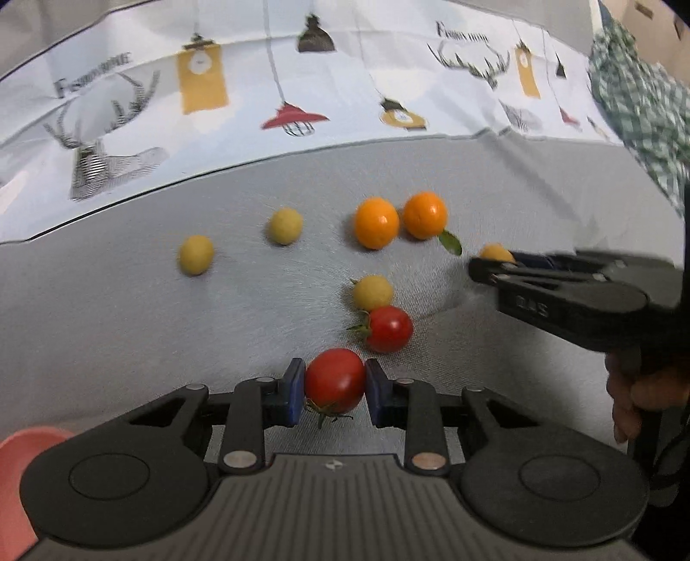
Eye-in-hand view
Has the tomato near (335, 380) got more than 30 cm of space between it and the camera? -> No.
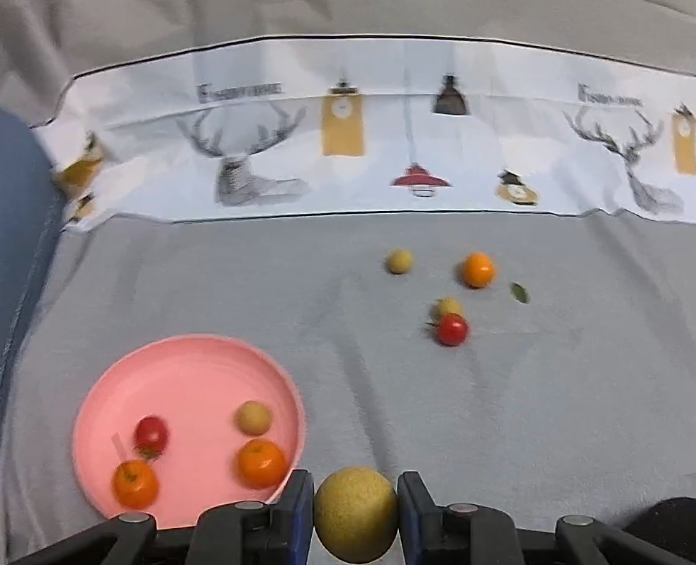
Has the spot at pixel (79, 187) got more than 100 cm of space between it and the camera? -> No.
